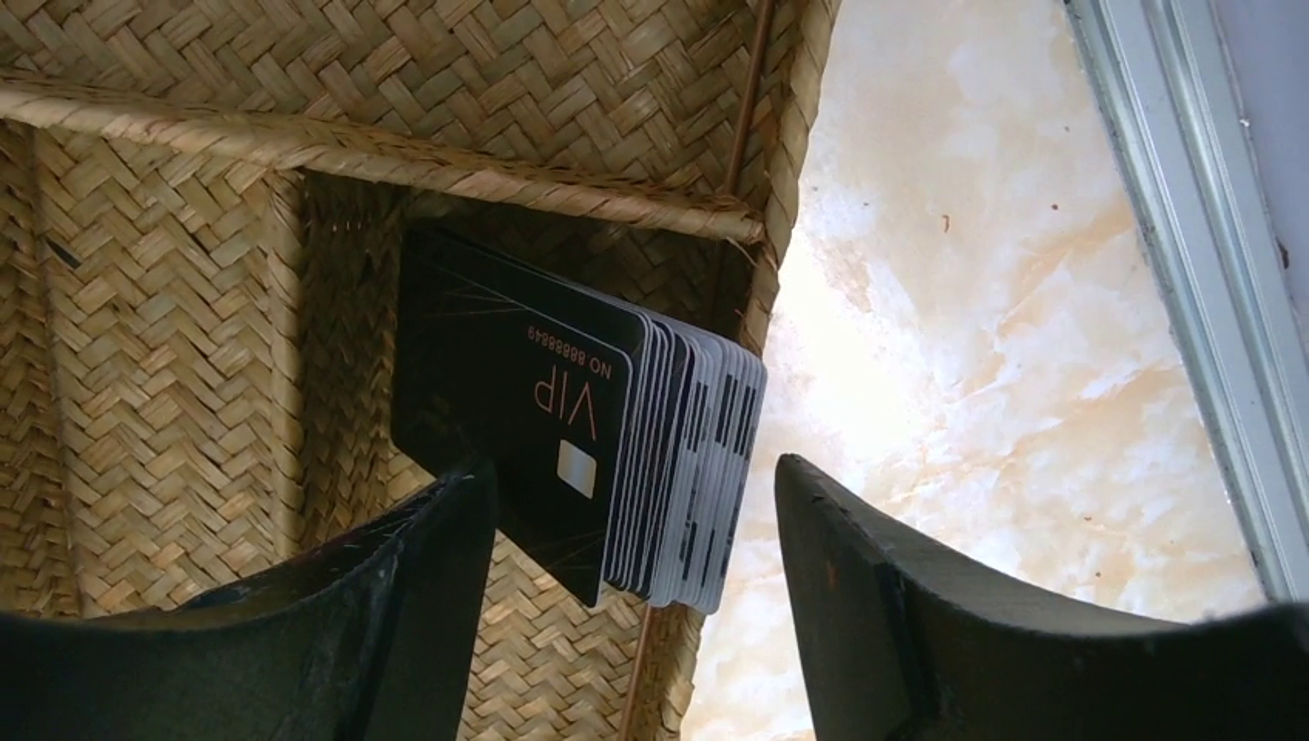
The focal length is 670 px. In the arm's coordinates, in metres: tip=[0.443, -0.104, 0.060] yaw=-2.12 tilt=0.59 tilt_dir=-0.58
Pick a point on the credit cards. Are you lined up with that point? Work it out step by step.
Credit cards: at (527, 394)
Where the gripper would land: (637, 467)
Error right in the image: about -0.022 m
Error up in the image: about 0.022 m
Image right, in the arm's axes = (cos(yaw), sin(yaw)) = (cos(-2.12), sin(-2.12)) = (-0.522, -0.853)
Image up, in the arm's axes = (-sin(yaw), cos(yaw)) = (0.853, -0.522)
Move = error right * image right + error up * image up = -0.022 * (-0.522, -0.853) + 0.022 * (0.853, -0.522) = (0.030, 0.007) m
Target = tip + move = (0.443, -0.104) + (0.030, 0.007) = (0.473, -0.097) m
Distance to move = sqrt(0.030^2 + 0.007^2) = 0.031 m
Lined up (within 0.02 m)? 0.031 >= 0.02, so no
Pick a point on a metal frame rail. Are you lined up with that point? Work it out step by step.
Metal frame rail: at (1189, 278)
Where the gripper would land: (637, 467)
Error right in the image: about 0.169 m
Error up in the image: about 0.036 m
Image right, in the arm's axes = (cos(yaw), sin(yaw)) = (cos(-2.12), sin(-2.12)) = (-0.522, -0.853)
Image up, in the arm's axes = (-sin(yaw), cos(yaw)) = (0.853, -0.522)
Move = error right * image right + error up * image up = 0.169 * (-0.522, -0.853) + 0.036 * (0.853, -0.522) = (-0.058, -0.163) m
Target = tip + move = (0.443, -0.104) + (-0.058, -0.163) = (0.385, -0.267) m
Distance to move = sqrt((-0.058)^2 + (-0.163)^2) = 0.173 m
Lined up (within 0.02 m)? 0.173 >= 0.02, so no
